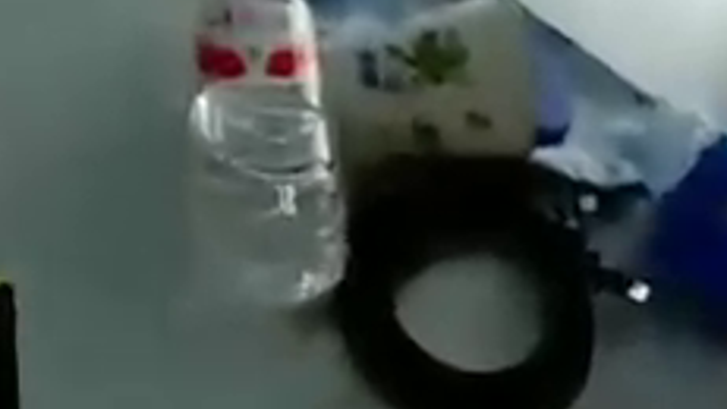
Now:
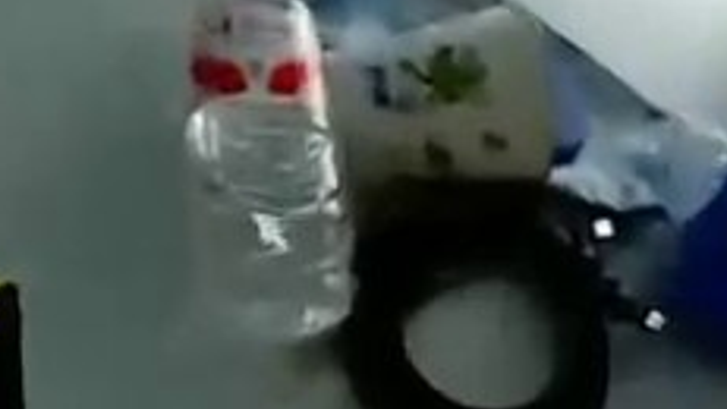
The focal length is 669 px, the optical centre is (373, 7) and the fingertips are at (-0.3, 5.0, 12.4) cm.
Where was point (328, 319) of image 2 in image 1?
[324, 284]
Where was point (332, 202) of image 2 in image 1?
[327, 175]
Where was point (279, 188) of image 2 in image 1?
[278, 160]
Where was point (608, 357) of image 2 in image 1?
[593, 323]
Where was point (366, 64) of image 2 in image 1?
[358, 49]
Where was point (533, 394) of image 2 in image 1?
[521, 357]
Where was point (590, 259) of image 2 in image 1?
[573, 231]
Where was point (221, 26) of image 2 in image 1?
[223, 18]
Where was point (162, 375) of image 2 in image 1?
[169, 338]
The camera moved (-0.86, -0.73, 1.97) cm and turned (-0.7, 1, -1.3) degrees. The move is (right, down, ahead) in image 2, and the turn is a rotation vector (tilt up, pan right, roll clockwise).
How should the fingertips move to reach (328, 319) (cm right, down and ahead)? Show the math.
In image 1: (324, 284)
Lens distortion: too large to triangulate
Depth ≈ 20.5 cm
Right of the camera ≈ -1.5 cm
Down from the camera ≈ 10.4 cm
Offset = (right, down, depth) − fingertips = (-1.5, 10.4, 20.5) − (-0.3, 5.0, 12.4) = (-1.2, 5.4, 8.1) cm
Between the fingers? no
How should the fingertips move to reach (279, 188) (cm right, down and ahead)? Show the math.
In image 1: (278, 160)
Lens distortion: small
With the camera's turn undone = (278, 160) rotated by (0.7, -1, 1.3) degrees = (263, 149)
Shift in y = 149 − 188 = -39 px
Pixels from centre = 149 − 7 = 142 px
Depth = (focal length × move down − pixels from centre × move ahead) / shift = (669 × (-0.73) − 142 × 1.97) / (-39) = (-488.37 − 279.74) / (-39) = -768.11 / (-39) = 19.7 cm
Right of the camera ≈ -2.8 cm
Down from the camera ≈ 5.5 cm
Offset = (right, down, depth) − fingertips = (-2.8, 5.5, 19.7) − (-0.3, 5.0, 12.4) = (-2.5, 0.5, 7.3) cm
Between the fingers? no
